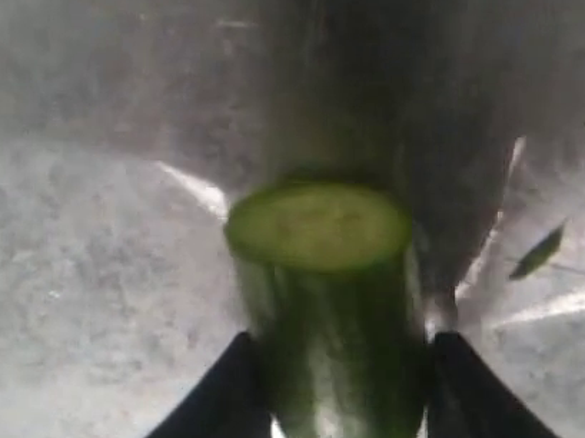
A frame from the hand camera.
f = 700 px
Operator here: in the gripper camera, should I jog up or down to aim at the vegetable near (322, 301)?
up
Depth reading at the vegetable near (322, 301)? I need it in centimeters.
approximately 9.4 centimetres
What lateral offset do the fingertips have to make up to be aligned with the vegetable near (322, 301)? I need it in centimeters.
left: 0.4 centimetres
